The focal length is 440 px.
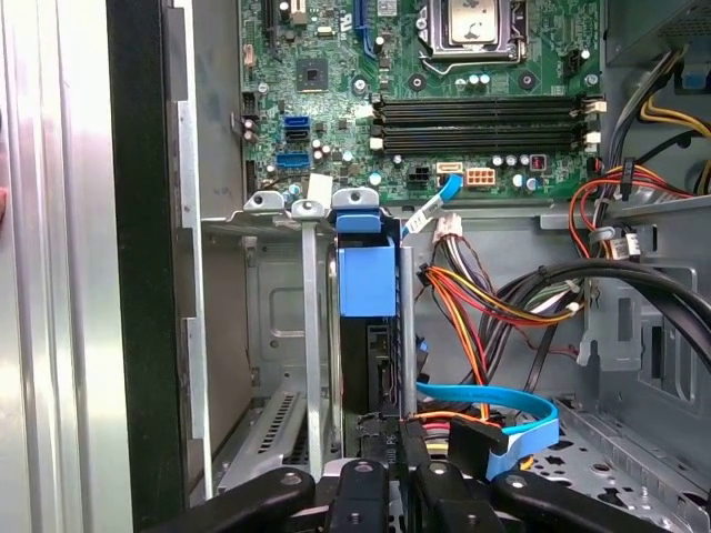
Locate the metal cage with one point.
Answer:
(300, 354)

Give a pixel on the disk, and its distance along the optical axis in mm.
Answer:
[370,333], 173 mm

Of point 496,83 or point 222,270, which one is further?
point 496,83

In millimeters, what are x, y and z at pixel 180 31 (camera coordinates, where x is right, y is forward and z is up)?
(-62, 154, 85)

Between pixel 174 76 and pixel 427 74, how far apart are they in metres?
0.200

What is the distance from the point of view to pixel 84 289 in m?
0.330

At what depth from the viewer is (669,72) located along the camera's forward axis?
0.287 meters

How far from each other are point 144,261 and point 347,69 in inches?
8.51

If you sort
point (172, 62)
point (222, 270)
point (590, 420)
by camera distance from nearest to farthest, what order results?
point (172, 62), point (222, 270), point (590, 420)

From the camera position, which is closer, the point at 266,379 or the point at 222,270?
the point at 222,270

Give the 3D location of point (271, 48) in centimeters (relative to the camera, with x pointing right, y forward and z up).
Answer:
(-5.8, 30.4, 15.6)

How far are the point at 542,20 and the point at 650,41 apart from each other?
69 mm

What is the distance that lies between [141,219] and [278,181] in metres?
0.163

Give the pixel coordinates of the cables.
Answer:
(501, 300)

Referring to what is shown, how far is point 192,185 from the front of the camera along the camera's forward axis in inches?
6.18

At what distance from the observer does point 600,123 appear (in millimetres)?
309

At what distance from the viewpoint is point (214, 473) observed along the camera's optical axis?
0.199m

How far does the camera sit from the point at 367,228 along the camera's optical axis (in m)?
0.164

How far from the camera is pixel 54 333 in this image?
1.086 feet

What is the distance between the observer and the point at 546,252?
318 mm
